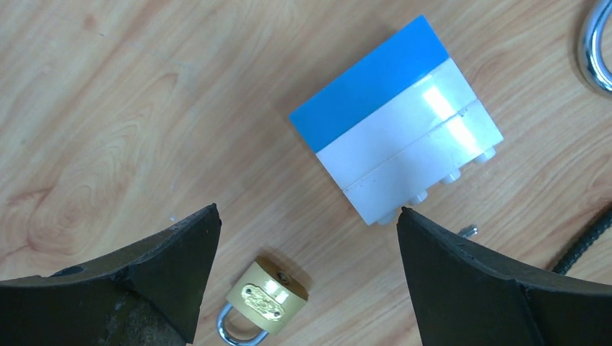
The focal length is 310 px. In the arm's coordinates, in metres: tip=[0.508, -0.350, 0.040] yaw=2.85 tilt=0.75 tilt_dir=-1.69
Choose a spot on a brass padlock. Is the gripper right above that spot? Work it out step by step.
Brass padlock: at (266, 295)
Going straight down, the gripper lands at: (314, 203)
Error right in the image ≈ -0.025 m
Error up in the image ≈ -0.050 m
Image right, in the arm's axes = (cos(yaw), sin(yaw)) = (cos(2.85), sin(2.85)) = (-0.958, 0.287)
Image up, in the arm's axes = (-sin(yaw), cos(yaw)) = (-0.287, -0.958)
Move = error right × image right + error up × image up = -0.025 × (-0.958, 0.287) + (-0.050) × (-0.287, -0.958) = (0.038, 0.041) m
Goal = tip + move = (0.508, -0.350) + (0.038, 0.041) = (0.546, -0.309) m
Distance to move = √(0.038² + 0.041²) = 0.056 m
Lined up (within 0.02 m)? 0.056 ≥ 0.02, so no
